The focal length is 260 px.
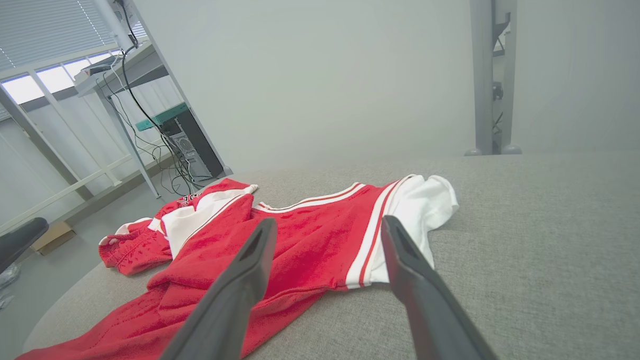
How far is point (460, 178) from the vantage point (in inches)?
11.90

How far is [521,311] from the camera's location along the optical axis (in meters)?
0.152

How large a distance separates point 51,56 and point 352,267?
239.1cm

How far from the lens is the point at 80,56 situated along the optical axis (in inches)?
70.89

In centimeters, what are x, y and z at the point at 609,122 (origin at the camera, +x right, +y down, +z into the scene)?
(52.7, -10.7, 44.8)

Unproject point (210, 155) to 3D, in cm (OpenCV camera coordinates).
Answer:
(-66.7, -14.7, 160.4)

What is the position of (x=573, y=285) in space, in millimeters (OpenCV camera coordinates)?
(165, 68, 154)

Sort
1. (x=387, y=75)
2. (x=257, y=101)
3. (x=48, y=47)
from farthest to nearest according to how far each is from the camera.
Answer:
(x=48, y=47)
(x=257, y=101)
(x=387, y=75)

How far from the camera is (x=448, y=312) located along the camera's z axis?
6.3 centimetres

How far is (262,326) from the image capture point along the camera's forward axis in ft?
0.633

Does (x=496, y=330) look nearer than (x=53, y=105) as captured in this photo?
Yes

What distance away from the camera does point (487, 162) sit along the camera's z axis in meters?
0.319

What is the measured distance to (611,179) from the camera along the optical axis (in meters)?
0.226

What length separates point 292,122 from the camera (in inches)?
31.80

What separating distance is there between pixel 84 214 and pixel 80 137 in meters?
0.532

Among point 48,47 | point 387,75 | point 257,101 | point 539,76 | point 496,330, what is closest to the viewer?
point 496,330

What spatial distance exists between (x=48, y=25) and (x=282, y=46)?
1.864 m

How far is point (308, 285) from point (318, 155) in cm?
64.1

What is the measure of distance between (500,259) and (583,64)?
1.561 ft

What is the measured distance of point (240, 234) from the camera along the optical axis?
280 mm

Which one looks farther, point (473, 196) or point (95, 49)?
point (95, 49)

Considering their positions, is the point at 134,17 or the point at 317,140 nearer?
the point at 317,140

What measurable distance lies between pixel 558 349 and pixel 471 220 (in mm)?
119
